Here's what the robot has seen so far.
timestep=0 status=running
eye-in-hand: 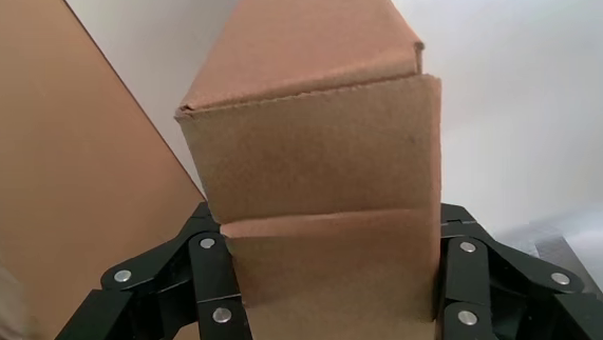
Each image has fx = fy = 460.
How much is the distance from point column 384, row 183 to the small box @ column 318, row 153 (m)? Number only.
0.017

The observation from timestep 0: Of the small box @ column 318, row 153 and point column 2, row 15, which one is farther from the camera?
point column 2, row 15

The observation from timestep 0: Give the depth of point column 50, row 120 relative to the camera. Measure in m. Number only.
0.276

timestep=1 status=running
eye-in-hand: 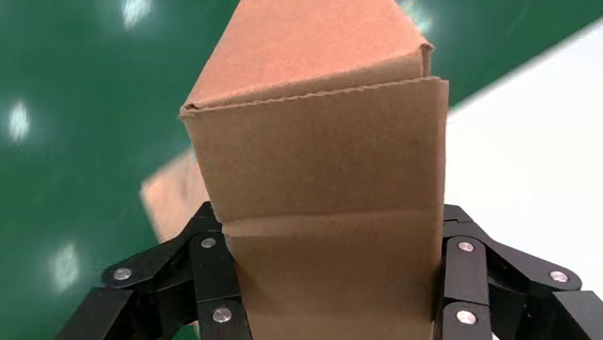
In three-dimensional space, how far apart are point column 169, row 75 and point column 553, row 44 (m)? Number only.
0.466

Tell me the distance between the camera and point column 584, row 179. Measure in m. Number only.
0.566

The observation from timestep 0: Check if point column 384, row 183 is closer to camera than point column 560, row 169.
Yes.

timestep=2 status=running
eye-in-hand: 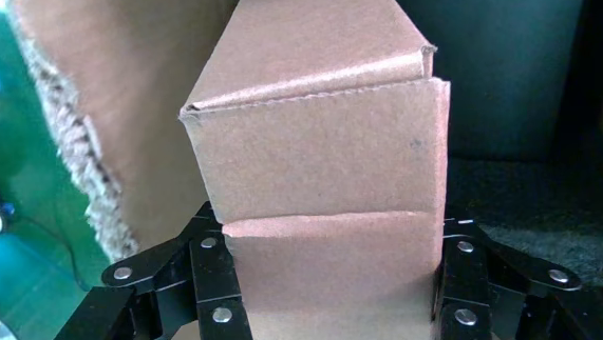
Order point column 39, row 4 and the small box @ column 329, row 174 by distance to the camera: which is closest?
small box @ column 329, row 174

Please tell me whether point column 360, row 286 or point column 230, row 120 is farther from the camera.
point column 360, row 286

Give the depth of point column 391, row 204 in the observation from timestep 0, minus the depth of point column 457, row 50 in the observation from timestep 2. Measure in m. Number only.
-0.238

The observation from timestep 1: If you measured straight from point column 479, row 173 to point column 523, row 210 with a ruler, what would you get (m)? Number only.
0.071

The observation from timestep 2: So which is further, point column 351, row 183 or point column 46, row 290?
point column 46, row 290

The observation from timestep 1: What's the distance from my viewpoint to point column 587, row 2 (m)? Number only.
0.536

